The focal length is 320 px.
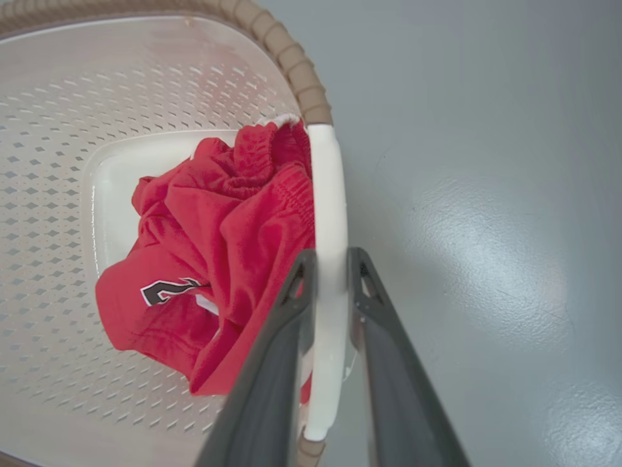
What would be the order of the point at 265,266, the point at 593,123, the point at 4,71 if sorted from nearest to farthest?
the point at 265,266 < the point at 4,71 < the point at 593,123

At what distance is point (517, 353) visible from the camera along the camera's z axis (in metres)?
0.216

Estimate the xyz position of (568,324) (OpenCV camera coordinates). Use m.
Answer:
(0.174, 0.062, 0.207)

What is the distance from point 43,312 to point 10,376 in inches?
2.12

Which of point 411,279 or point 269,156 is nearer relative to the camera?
point 269,156

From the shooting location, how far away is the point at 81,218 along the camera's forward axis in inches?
11.10

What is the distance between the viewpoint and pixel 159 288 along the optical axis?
170mm

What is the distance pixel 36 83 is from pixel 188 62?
101 millimetres

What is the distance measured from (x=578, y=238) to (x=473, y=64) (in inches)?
5.33

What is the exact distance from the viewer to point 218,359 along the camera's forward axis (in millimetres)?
142

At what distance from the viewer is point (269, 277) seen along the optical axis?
0.126 metres

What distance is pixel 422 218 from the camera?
22.4 centimetres

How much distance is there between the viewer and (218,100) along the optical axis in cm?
19.7

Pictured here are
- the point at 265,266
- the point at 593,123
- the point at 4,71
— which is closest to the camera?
the point at 265,266

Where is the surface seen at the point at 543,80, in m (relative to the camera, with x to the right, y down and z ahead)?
(0.153, -0.101, 0.201)

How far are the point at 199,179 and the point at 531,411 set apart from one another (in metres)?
0.268

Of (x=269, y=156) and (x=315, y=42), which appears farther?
(x=315, y=42)

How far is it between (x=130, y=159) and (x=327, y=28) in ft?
0.637

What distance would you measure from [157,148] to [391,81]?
191 mm

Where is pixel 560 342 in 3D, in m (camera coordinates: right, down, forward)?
(0.170, 0.075, 0.209)

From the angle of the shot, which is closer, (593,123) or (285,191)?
(285,191)

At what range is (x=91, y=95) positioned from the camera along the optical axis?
199 millimetres

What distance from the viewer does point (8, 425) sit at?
0.187 metres
